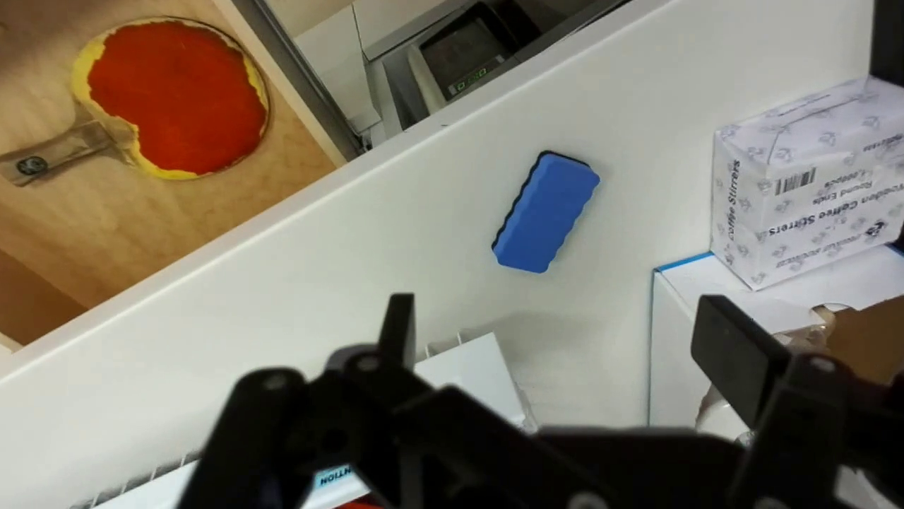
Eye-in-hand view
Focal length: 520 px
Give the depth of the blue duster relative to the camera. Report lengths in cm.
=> I'd estimate 43.5 cm.
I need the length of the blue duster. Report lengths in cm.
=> around 10.9 cm
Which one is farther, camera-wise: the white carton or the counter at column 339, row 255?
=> That would be the white carton.
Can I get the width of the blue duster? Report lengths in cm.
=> Roughly 5.7 cm.
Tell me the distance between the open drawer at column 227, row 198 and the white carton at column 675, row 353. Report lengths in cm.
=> Estimated: 51.0 cm.
